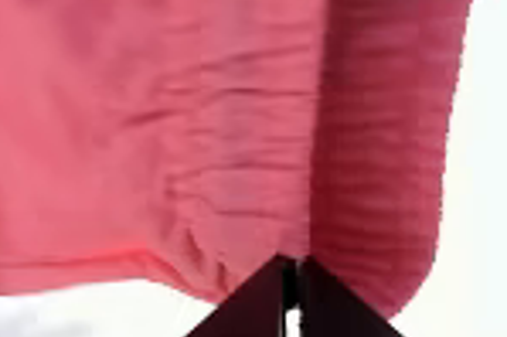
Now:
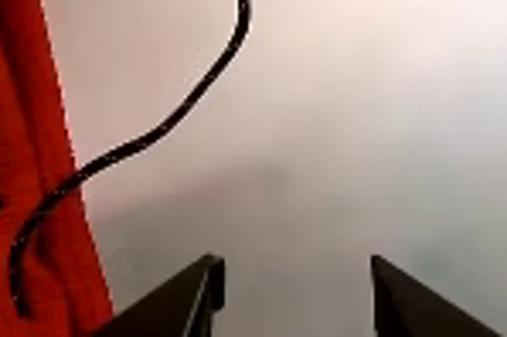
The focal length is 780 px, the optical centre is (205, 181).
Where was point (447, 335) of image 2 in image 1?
on the gripper
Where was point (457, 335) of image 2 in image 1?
on the gripper
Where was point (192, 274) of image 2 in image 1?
on the gripper
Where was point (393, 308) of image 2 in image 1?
on the gripper
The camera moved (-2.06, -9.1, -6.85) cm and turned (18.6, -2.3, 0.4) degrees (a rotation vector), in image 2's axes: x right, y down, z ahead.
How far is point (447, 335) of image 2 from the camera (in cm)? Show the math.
In image 1: it moves with the camera, so can't triangulate
Depth by eye ≈ 12.5 cm
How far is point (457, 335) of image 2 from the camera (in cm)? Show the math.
In image 1: it moves with the camera, so can't triangulate
Depth by eye ≈ 12.4 cm
